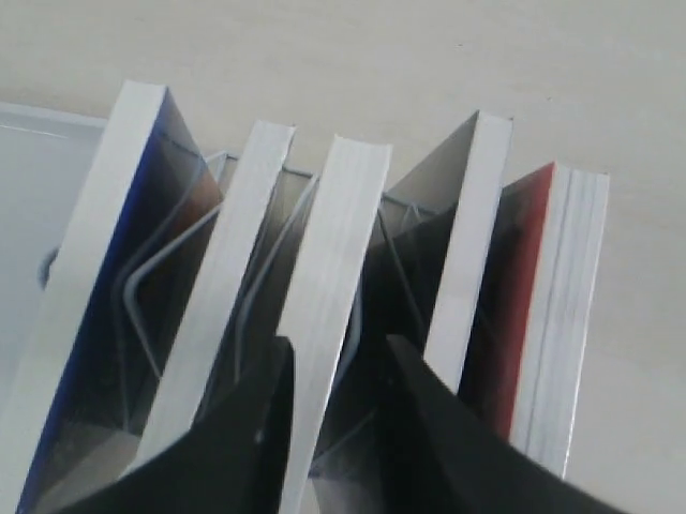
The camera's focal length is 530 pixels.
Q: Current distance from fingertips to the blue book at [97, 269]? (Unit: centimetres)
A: 7.2 cm
